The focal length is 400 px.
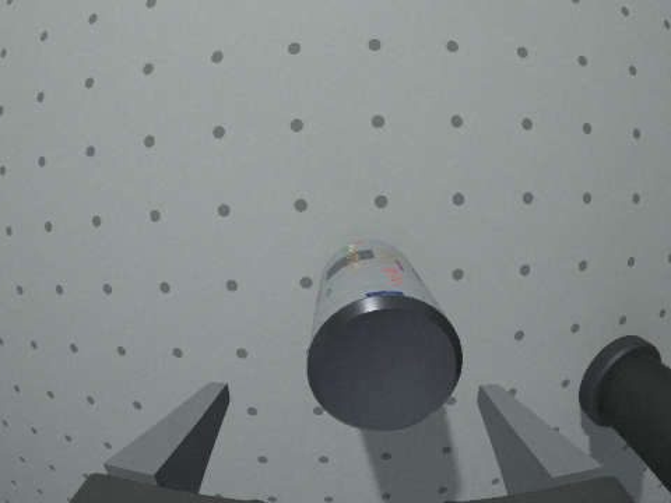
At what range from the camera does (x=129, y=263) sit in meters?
0.273

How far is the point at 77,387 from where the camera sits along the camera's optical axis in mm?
300

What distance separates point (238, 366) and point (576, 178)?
294 millimetres

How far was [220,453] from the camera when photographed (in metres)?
0.309

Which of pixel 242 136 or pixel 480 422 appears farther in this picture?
pixel 480 422

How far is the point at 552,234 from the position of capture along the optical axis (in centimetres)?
26.4

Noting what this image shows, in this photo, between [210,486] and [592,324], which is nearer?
[592,324]

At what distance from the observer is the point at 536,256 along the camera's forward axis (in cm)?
26.8

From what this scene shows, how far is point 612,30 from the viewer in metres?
0.227

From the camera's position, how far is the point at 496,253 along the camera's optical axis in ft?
0.879

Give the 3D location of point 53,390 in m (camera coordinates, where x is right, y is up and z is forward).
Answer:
(-0.275, -0.133, 0.302)

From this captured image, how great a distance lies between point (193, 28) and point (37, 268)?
23.5 cm

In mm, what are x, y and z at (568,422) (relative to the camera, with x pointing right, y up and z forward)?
(215, -161, 301)

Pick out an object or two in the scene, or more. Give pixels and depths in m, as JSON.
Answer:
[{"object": "can", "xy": [379, 341], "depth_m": 0.152}]

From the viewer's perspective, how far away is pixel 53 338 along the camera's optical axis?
11.40 inches

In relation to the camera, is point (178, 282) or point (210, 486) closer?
point (178, 282)

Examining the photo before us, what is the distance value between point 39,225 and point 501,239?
0.365 metres

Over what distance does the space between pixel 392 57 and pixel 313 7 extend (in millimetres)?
64
